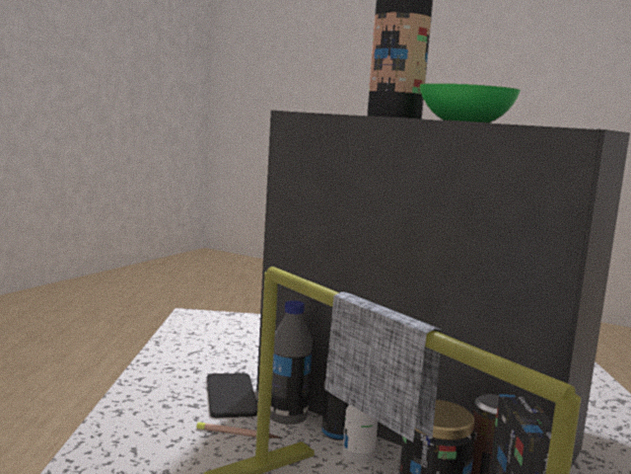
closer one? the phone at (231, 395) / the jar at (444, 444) the jar
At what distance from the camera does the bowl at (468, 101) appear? 86.2 cm
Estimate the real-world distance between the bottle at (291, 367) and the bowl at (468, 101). 47.2 cm
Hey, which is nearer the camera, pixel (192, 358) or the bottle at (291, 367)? the bottle at (291, 367)
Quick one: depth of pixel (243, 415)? 100.3 cm
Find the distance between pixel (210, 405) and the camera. 102.2 cm
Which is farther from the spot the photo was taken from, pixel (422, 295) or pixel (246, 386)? pixel (246, 386)
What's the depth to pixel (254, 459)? 86.1 cm
